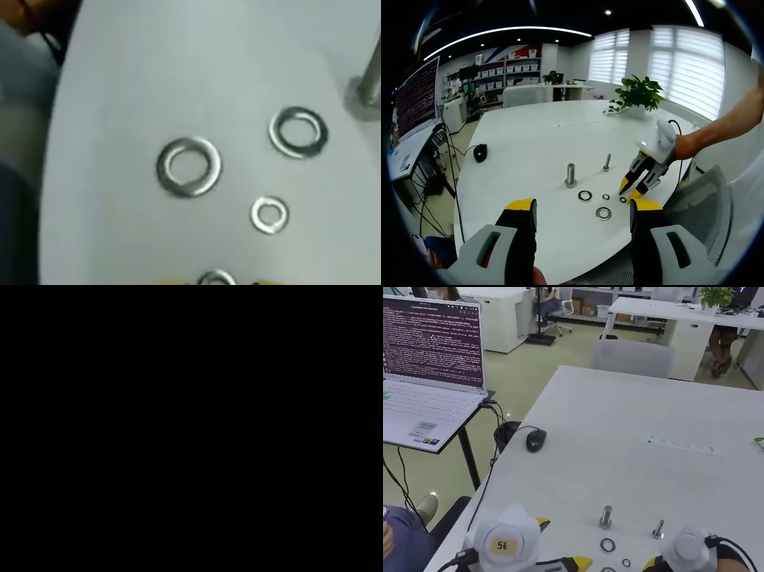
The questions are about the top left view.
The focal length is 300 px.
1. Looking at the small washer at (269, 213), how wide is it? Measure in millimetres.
19 millimetres, roughly.
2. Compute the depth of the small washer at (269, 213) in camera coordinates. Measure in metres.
About 0.145 metres.
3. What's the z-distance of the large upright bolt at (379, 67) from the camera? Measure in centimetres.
Roughly 14.0 centimetres from the viewpoint.
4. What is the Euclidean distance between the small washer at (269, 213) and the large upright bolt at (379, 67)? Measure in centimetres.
That's roughly 10.1 centimetres.
